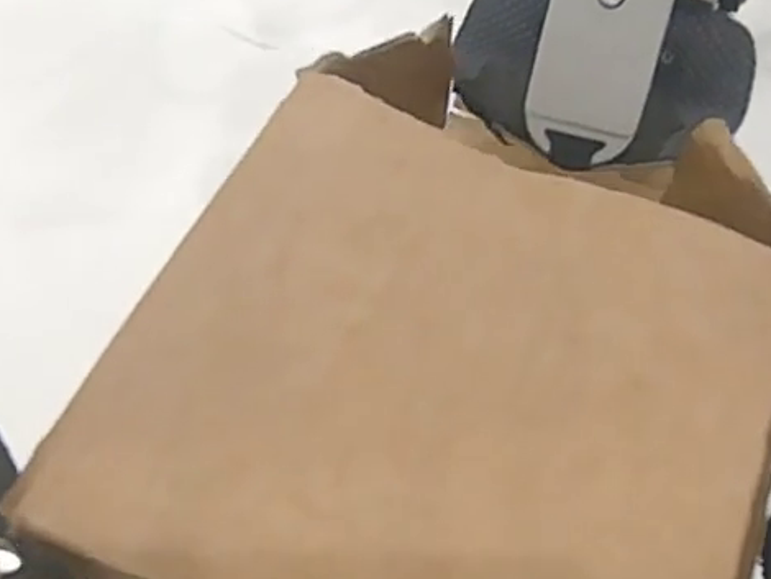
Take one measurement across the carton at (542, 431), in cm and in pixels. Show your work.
Actual span ≈ 8.5 cm
Opposite edges: (164, 266), (762, 528)
Span in pixels = √((762 − 164)² + (528 − 266)²) = 653 px
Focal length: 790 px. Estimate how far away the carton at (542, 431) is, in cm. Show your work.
Distance = focal length × actual span / span in pixels = 790 × 8.5 / 653 = 10.3 cm
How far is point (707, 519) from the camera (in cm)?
9.6
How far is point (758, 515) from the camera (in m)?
0.097
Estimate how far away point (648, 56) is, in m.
0.129
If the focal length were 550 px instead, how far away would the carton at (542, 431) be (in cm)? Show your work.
Distance = focal length × actual span / span in pixels = 550 × 8.5 / 653 = 7.2 cm
